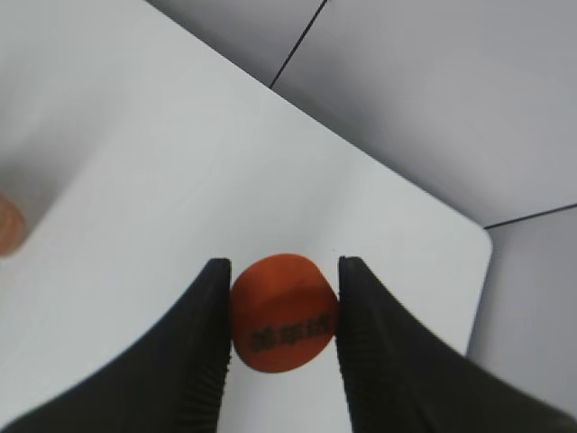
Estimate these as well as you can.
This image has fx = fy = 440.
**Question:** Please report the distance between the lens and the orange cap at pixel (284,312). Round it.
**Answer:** 11 centimeters

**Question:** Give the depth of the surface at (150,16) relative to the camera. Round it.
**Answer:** 53 centimeters

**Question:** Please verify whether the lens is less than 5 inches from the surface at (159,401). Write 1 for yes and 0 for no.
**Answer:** 1

